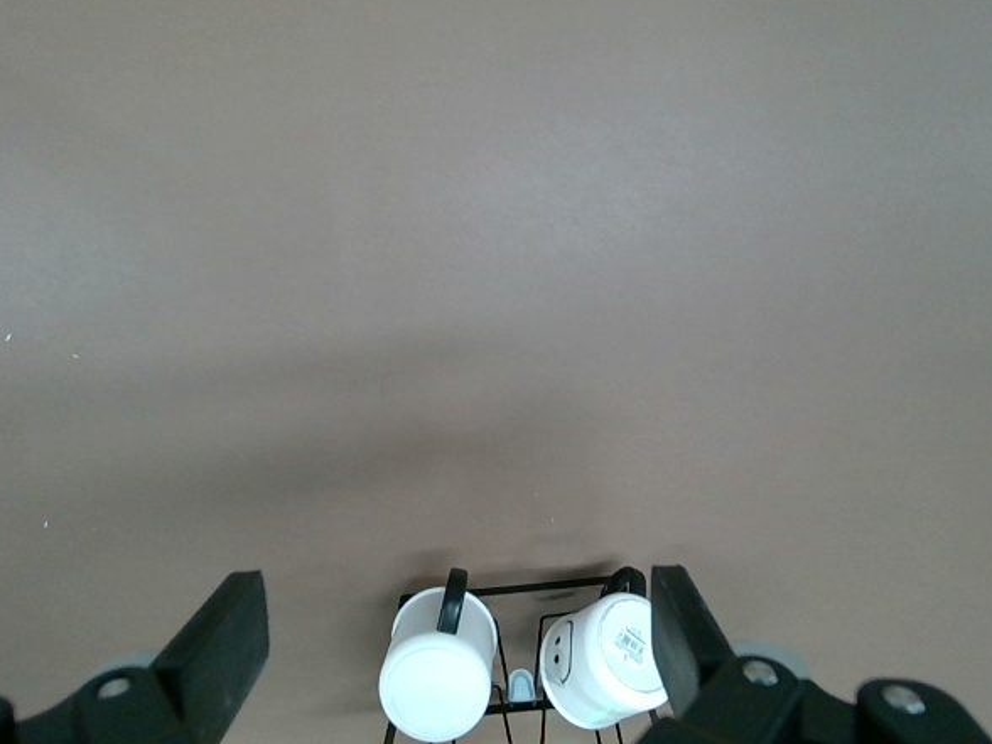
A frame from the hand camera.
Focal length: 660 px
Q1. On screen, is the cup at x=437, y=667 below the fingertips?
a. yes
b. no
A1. a. yes

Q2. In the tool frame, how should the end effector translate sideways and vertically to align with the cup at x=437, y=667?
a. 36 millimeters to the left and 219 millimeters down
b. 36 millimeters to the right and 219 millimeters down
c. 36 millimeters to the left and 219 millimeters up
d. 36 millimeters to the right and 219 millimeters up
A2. a. 36 millimeters to the left and 219 millimeters down

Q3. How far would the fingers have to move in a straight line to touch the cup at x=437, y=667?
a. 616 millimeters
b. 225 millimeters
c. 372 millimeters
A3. c. 372 millimeters

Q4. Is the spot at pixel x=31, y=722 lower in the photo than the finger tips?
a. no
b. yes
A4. b. yes

